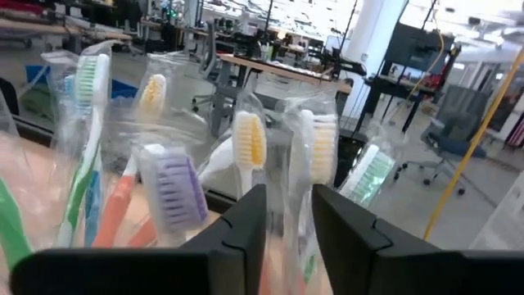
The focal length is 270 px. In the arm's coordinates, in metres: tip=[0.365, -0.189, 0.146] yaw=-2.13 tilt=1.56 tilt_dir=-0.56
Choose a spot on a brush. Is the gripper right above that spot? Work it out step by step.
Brush: at (250, 152)
Where the gripper would land: (282, 220)
Offset right in the image ≈ -0.018 m
Offset up in the image ≈ 0.027 m
Image right, in the arm's axes = (cos(yaw), sin(yaw)) = (cos(-2.13), sin(-2.13)) = (-0.531, -0.848)
Image up, in the arm's axes = (-sin(yaw), cos(yaw)) = (0.848, -0.531)
Move = offset right × image right + offset up × image up = -0.018 × (-0.531, -0.848) + 0.027 × (0.848, -0.531) = (0.032, 0.001) m
New position = tip + move = (0.365, -0.189) + (0.032, 0.001) = (0.397, -0.188) m
Distance to move = √(0.032² + 0.001²) = 0.032 m
Lined up (within 0.02 m)? 0.032 ≥ 0.02, so no
